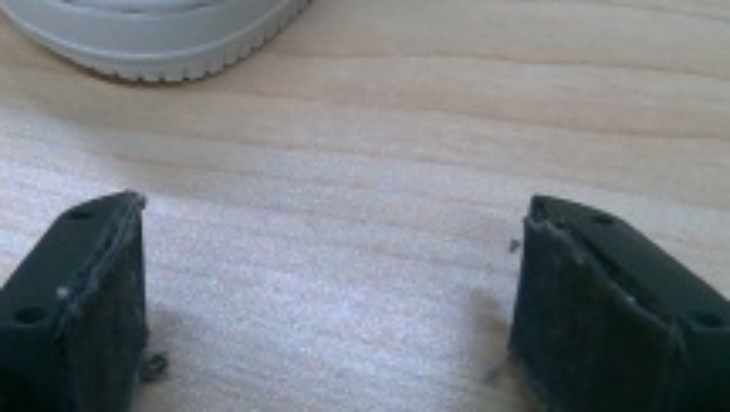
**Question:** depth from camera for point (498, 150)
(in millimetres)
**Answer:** about 130 mm

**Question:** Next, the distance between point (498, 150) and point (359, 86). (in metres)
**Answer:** about 0.027 m

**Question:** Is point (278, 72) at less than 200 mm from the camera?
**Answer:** yes

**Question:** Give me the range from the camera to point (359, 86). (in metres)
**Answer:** about 0.134 m

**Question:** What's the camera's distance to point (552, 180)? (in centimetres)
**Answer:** about 12.8 cm

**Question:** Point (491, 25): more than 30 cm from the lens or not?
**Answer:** no

